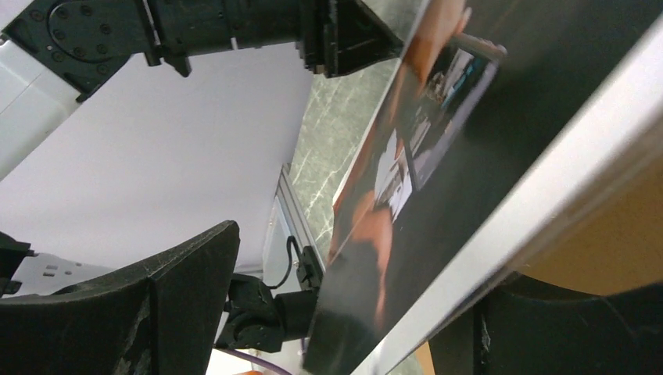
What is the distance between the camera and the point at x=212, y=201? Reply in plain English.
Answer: The point at x=212, y=201 is at a depth of 26.2 inches.
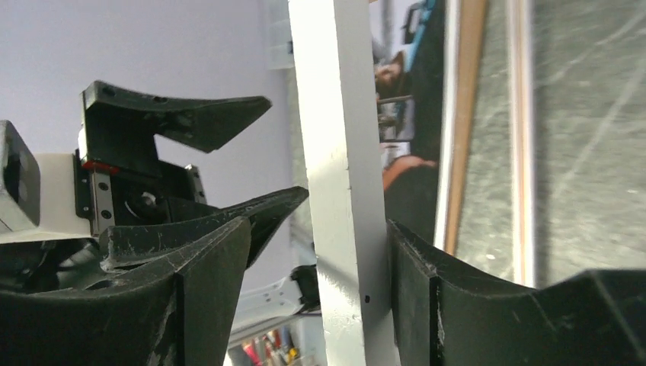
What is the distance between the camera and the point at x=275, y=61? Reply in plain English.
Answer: The point at x=275, y=61 is at a depth of 31.8 inches.
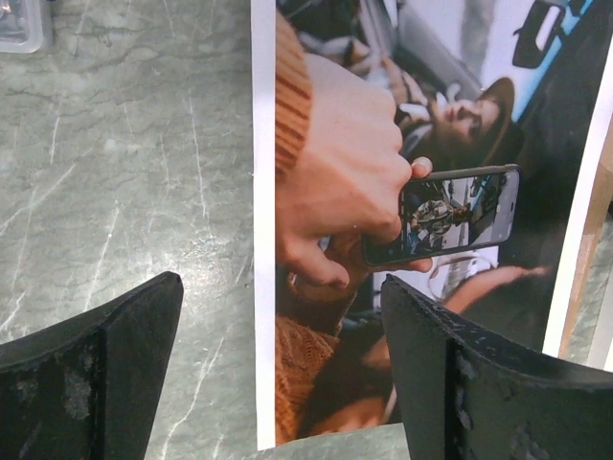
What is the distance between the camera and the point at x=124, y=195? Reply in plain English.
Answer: The point at x=124, y=195 is at a depth of 11.3 inches.
